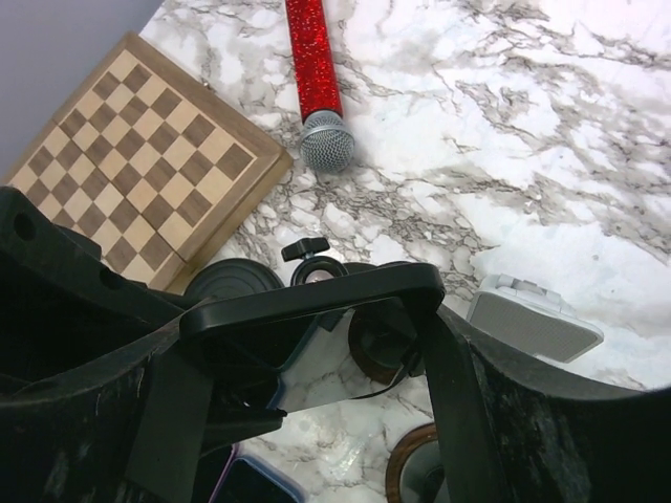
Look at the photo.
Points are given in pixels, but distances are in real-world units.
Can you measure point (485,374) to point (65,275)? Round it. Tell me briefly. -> Roughly 12 cm in a straight line.
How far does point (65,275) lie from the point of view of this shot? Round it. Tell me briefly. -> About 12 cm.
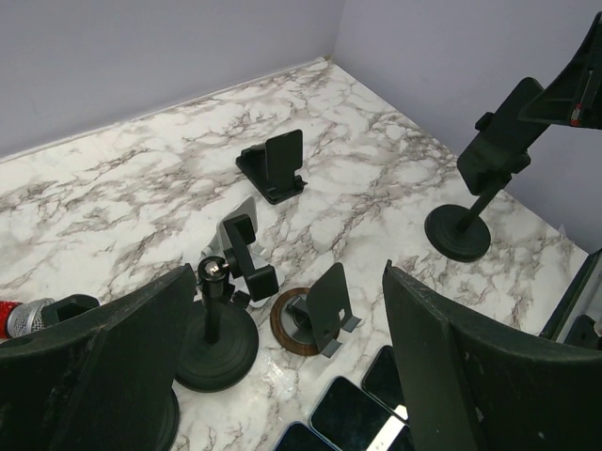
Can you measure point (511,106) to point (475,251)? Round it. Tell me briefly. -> Roughly 25 cm in a straight line.
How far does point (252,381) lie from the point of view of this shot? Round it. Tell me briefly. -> About 43 cm.
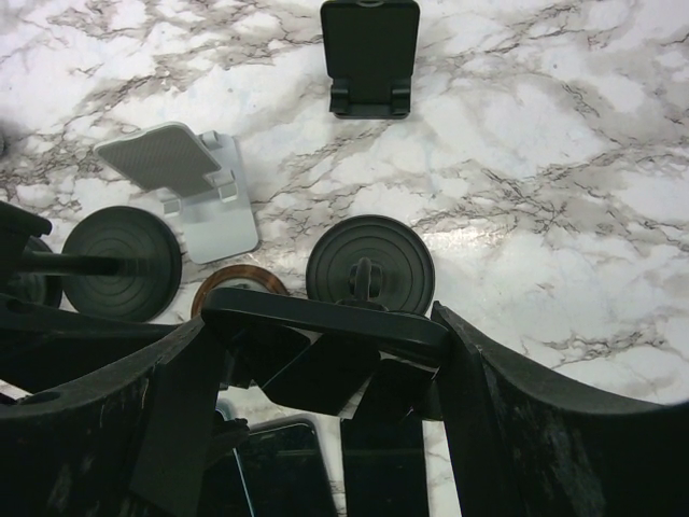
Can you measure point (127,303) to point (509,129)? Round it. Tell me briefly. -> Roughly 38 cm in a straight line.
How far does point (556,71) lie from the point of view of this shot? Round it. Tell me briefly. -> About 37 cm.
